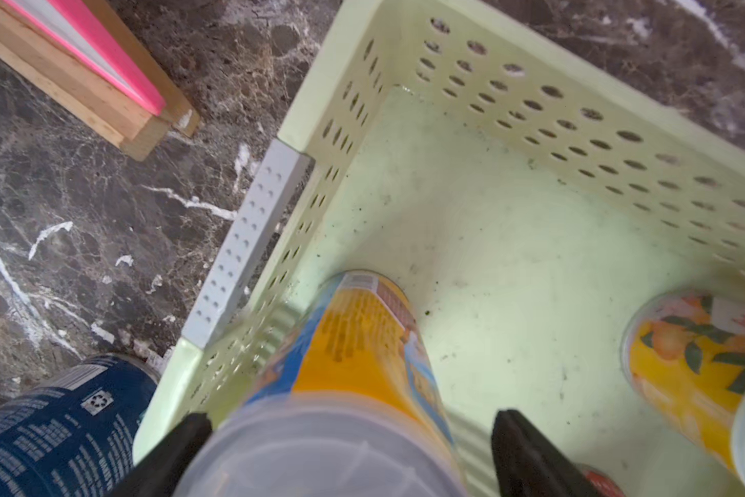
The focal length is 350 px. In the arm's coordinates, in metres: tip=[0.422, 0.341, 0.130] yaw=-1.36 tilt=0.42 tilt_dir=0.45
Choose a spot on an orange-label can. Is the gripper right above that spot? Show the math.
Orange-label can: at (702, 343)
Spot straight below the gripper: (371, 316)
Offset right in the image ≈ 0.147 m
Offset up in the image ≈ 0.004 m
Image right, in the arm's axes = (cos(yaw), sin(yaw)) = (cos(-1.36), sin(-1.36)) = (0.209, -0.978)
Image up, in the arm's axes = (-sin(yaw), cos(yaw)) = (0.978, 0.209)
Move = offset right × image right + offset up × image up = 0.147 × (0.209, -0.978) + 0.004 × (0.978, 0.209) = (0.035, -0.143) m
Goal = tip + move = (0.422, 0.341) + (0.035, -0.143) = (0.457, 0.198) m
Length of the move = √(0.035² + (-0.143)²) = 0.147 m
Lined up (within 0.02 m)? 0.147 ≥ 0.02, so no
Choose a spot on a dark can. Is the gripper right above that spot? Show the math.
Dark can: at (5, 480)
Spot straight below the gripper: (371, 316)
Offset right in the image ≈ -0.141 m
Offset up in the image ≈ -0.042 m
Image right, in the arm's axes = (cos(yaw), sin(yaw)) = (cos(-1.36), sin(-1.36)) = (0.209, -0.978)
Image up, in the arm's axes = (-sin(yaw), cos(yaw)) = (0.978, 0.209)
Move = offset right × image right + offset up × image up = -0.141 × (0.209, -0.978) + (-0.042) × (0.978, 0.209) = (-0.071, 0.129) m
Goal = tip + move = (0.422, 0.341) + (-0.071, 0.129) = (0.351, 0.470) m
Length of the move = √((-0.071)² + 0.129²) = 0.147 m
Lined up (within 0.02 m)? 0.147 ≥ 0.02, so no
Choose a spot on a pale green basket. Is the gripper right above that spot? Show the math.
Pale green basket: at (535, 196)
Spot straight below the gripper: (371, 316)
Offset right in the image ≈ 0.089 m
Offset up in the image ≈ 0.067 m
Image right, in the arm's axes = (cos(yaw), sin(yaw)) = (cos(-1.36), sin(-1.36)) = (0.209, -0.978)
Image up, in the arm's axes = (-sin(yaw), cos(yaw)) = (0.978, 0.209)
Move = offset right × image right + offset up × image up = 0.089 × (0.209, -0.978) + 0.067 × (0.978, 0.209) = (0.084, -0.073) m
Goal = tip + move = (0.422, 0.341) + (0.084, -0.073) = (0.506, 0.268) m
Length of the move = √(0.084² + (-0.073)²) = 0.111 m
Lined up (within 0.02 m)? 0.111 ≥ 0.02, so no
